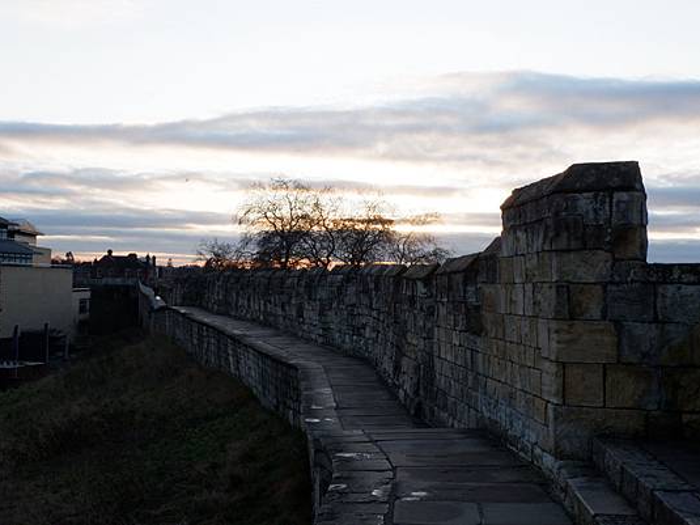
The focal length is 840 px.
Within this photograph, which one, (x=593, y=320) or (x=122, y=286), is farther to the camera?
(x=122, y=286)

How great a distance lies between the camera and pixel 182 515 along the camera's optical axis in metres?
8.29

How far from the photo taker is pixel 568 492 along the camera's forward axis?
15.6 ft

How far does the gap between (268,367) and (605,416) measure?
7.43 m

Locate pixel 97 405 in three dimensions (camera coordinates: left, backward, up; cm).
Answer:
(503, -1672, -284)

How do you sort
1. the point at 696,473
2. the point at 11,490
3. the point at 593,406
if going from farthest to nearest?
the point at 11,490 → the point at 593,406 → the point at 696,473

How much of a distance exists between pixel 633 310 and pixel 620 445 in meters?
0.83

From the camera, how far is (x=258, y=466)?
890 cm

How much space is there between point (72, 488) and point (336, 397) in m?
3.82

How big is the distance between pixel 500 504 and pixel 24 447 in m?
10.8

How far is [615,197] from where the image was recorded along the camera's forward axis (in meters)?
5.20

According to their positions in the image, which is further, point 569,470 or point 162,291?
point 162,291

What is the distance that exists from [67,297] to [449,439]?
156 ft

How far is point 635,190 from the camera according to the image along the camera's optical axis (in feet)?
17.1

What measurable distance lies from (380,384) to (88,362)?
1662 centimetres

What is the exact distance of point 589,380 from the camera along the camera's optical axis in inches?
204

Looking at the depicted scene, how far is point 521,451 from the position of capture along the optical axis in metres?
5.87

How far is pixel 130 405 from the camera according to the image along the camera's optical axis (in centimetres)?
1544

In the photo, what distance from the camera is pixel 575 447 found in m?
5.16

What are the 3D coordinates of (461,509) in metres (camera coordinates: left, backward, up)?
(-0.61, -4.62, -1.36)

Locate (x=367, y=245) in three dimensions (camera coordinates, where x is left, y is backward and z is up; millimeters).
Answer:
(-938, -46377, 937)

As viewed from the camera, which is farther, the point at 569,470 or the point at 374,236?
the point at 374,236

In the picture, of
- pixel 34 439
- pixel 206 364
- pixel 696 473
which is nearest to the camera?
pixel 696 473
